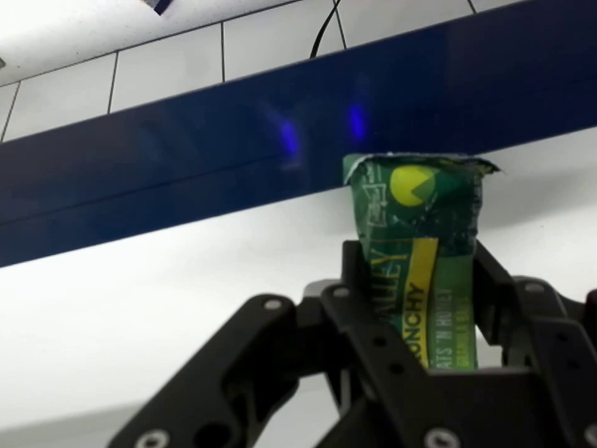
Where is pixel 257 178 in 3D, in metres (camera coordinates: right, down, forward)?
(-0.016, -0.017, 0.177)

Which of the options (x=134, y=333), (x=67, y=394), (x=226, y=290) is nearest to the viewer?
(x=226, y=290)

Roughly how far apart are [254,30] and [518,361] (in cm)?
78.5

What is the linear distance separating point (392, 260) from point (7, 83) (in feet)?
3.229

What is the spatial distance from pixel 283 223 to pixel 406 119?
6.3 cm

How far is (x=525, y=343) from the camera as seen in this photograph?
9.9cm

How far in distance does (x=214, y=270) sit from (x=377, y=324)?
115mm

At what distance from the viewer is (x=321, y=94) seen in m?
0.191

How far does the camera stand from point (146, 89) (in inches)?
30.74

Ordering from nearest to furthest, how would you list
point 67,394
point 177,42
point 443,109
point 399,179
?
1. point 399,179
2. point 443,109
3. point 67,394
4. point 177,42

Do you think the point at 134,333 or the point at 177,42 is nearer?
the point at 134,333

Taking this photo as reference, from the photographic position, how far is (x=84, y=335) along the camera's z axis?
25.4cm

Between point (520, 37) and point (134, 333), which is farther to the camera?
point (134, 333)

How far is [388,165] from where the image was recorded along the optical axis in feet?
0.456

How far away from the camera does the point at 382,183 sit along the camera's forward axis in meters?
0.138

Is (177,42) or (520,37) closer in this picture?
(520,37)

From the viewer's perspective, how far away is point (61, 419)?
0.406 meters

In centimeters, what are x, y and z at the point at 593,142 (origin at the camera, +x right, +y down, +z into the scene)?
(10.5, -2.9, 15.5)

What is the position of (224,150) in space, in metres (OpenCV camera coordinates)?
(-0.030, -0.030, 0.189)

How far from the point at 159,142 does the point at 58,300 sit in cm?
8.6

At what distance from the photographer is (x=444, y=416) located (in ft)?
0.238

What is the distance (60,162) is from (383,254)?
156 mm

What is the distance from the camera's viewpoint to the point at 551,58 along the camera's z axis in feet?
0.554
